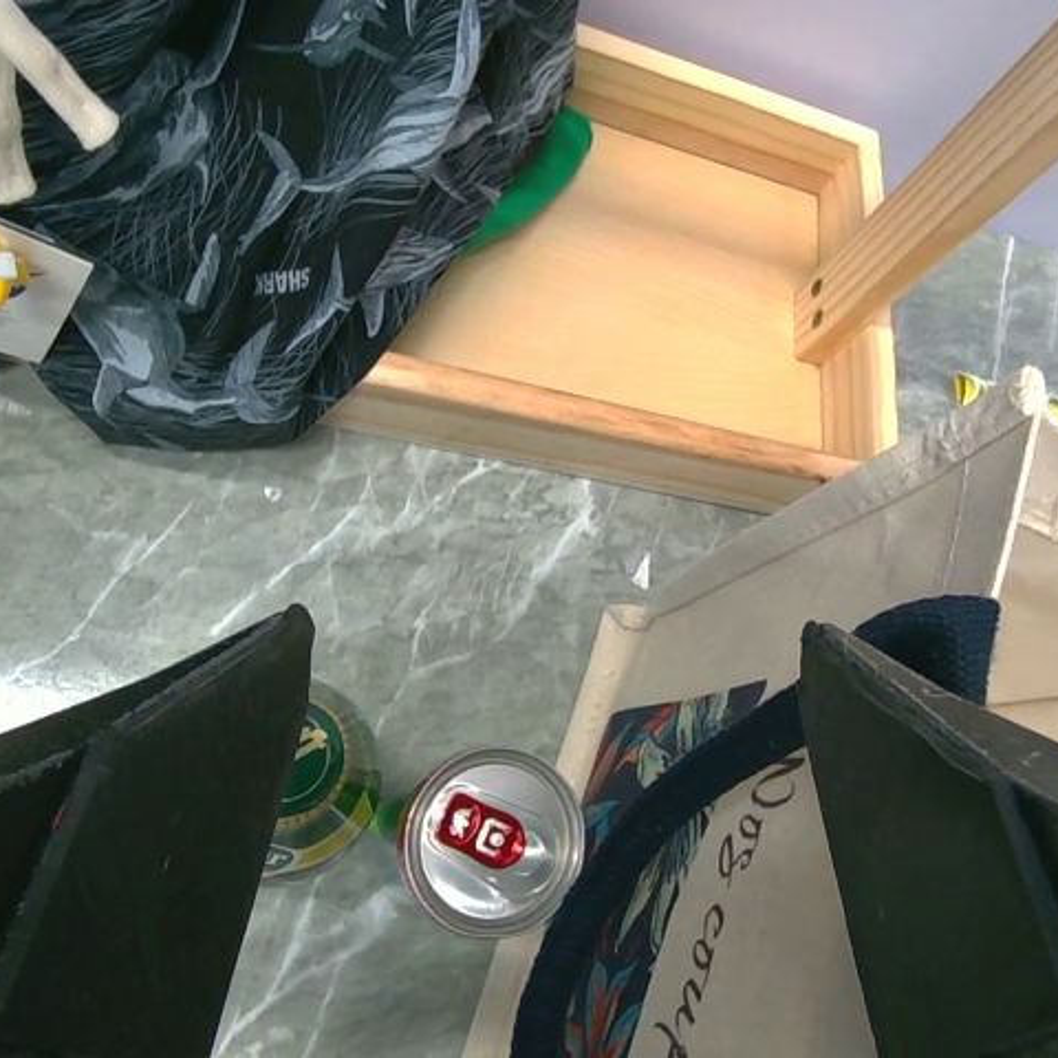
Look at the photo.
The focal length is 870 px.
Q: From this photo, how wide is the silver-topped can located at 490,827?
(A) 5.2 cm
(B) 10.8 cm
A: A
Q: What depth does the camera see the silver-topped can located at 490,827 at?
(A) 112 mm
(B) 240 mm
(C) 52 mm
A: B
